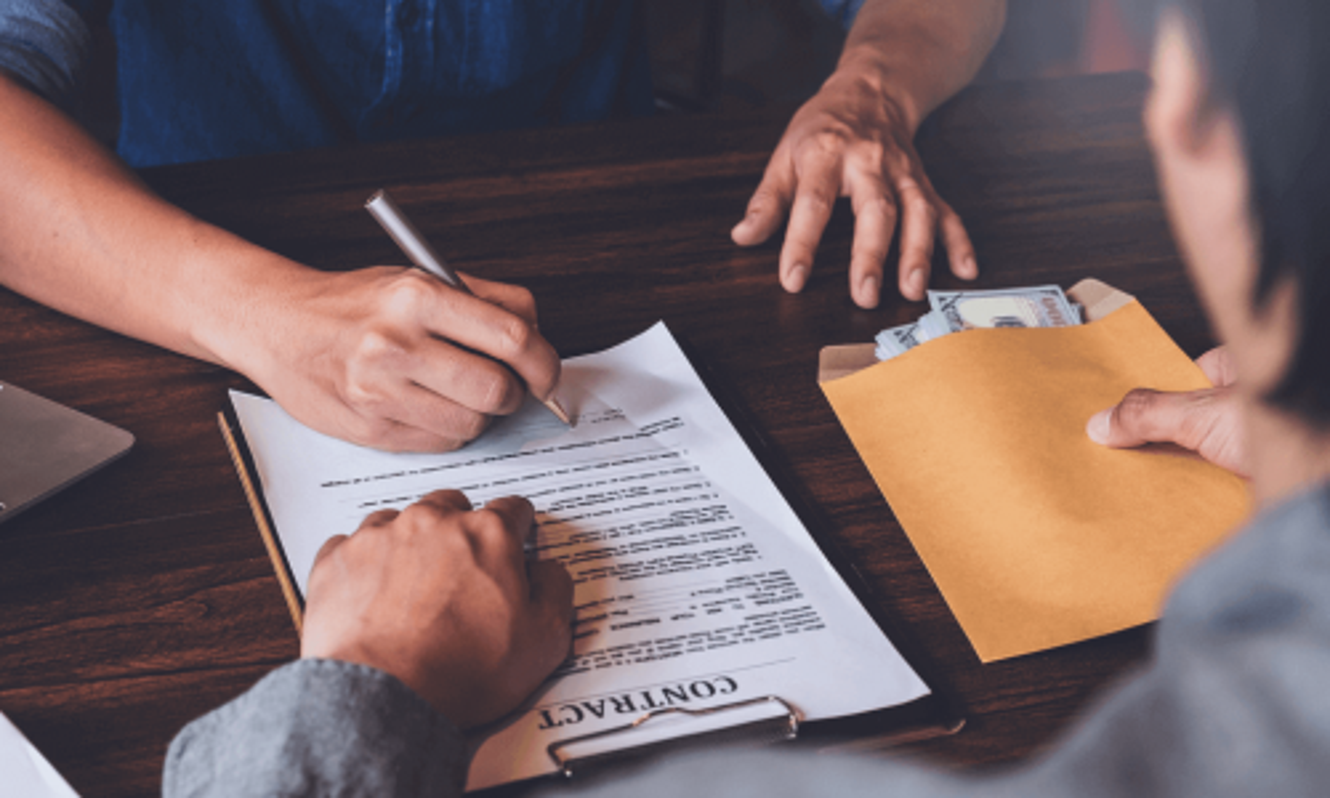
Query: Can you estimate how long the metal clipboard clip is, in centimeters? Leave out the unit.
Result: 10.5
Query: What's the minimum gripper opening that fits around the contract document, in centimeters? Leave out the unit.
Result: 21.5
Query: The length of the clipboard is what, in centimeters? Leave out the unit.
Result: 30.8
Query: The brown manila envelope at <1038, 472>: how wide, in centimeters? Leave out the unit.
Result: 18.2
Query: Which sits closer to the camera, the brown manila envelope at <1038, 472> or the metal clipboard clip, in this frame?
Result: metal clipboard clip
